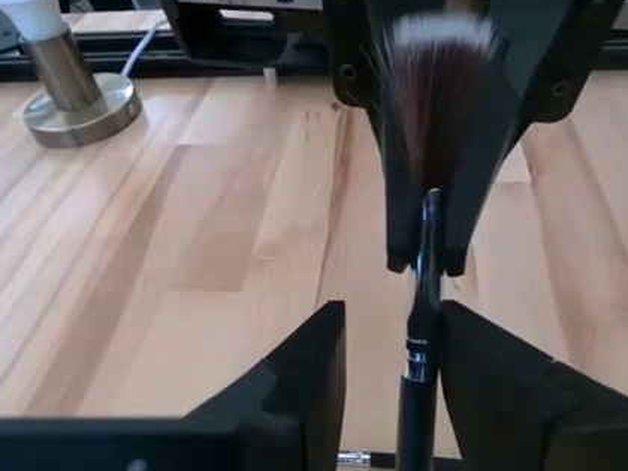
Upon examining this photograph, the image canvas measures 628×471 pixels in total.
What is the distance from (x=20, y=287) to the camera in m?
0.313

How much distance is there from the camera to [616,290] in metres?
0.256

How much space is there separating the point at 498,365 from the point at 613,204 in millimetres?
291

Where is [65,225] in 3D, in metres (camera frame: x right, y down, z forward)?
(-0.173, -0.007, 0.351)

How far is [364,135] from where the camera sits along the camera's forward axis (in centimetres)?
38.9

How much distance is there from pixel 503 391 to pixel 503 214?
260 mm

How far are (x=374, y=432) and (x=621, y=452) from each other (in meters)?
0.190

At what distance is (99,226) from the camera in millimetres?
347

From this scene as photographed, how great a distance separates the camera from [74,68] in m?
0.417

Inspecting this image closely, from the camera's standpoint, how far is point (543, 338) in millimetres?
242

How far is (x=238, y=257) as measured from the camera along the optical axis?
0.309 m

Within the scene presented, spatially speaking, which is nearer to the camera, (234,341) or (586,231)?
(234,341)

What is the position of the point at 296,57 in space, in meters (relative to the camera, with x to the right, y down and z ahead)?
(-0.015, -0.167, 0.459)

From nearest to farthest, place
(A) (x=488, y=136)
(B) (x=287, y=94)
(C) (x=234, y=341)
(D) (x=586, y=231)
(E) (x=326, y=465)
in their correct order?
(E) (x=326, y=465) < (A) (x=488, y=136) < (C) (x=234, y=341) < (D) (x=586, y=231) < (B) (x=287, y=94)

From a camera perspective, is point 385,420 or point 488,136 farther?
point 385,420

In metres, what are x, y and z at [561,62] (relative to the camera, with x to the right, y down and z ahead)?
(0.067, -0.047, 0.127)

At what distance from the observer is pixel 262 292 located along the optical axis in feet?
0.942

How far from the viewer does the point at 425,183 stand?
10.0 centimetres

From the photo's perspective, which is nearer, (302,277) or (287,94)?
(302,277)

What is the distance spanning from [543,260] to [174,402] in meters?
0.219

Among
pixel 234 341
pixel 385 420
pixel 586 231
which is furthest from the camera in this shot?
pixel 586 231

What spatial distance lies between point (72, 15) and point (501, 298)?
2.074ft

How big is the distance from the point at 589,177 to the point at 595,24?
23.9cm
